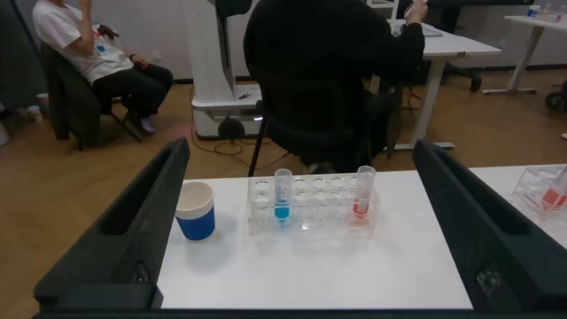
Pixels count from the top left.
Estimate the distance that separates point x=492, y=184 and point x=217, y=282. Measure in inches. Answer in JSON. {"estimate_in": 24.4}
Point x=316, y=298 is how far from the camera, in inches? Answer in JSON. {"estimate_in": 16.9}
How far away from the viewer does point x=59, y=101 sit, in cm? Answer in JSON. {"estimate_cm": 192.6}
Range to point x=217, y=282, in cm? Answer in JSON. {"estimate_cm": 45.3}
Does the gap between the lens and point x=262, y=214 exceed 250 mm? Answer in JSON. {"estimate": true}
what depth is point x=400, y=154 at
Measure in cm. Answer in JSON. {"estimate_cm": 198.8}
